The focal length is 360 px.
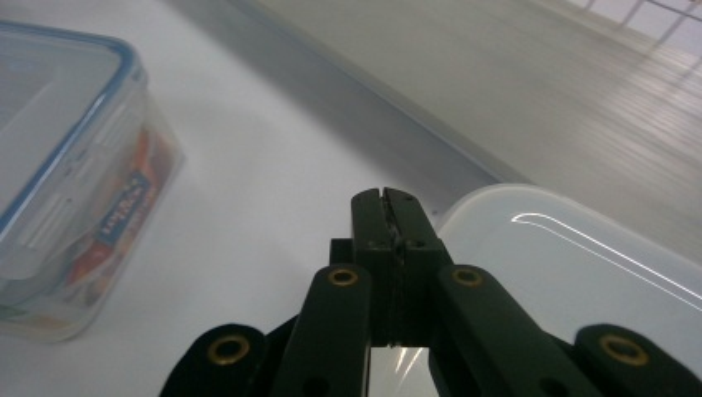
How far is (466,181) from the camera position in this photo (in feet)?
0.643

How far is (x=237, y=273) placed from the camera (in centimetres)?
17.3

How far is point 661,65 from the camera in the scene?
0.217 m

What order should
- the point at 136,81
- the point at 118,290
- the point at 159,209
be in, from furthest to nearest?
the point at 159,209 > the point at 118,290 > the point at 136,81

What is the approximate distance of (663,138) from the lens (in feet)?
0.622

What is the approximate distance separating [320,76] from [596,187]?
17.2cm

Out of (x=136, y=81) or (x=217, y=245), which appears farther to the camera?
(x=217, y=245)

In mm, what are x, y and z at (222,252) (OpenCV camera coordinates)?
(-63, 26, 179)

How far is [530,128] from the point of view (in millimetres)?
194

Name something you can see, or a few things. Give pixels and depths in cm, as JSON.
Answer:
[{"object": "flat translucent lid", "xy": [572, 273], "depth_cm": 16.5}, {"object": "container", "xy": [75, 174], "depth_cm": 12.7}]

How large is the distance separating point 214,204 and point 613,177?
20.5 centimetres

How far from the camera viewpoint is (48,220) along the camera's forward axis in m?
0.119

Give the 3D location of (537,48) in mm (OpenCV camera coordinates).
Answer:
(119, -95, 226)

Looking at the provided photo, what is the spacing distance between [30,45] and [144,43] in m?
0.116

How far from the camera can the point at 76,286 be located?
147mm

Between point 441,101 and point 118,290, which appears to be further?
point 441,101

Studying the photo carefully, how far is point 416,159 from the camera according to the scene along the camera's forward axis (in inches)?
8.04

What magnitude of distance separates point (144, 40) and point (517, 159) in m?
0.264
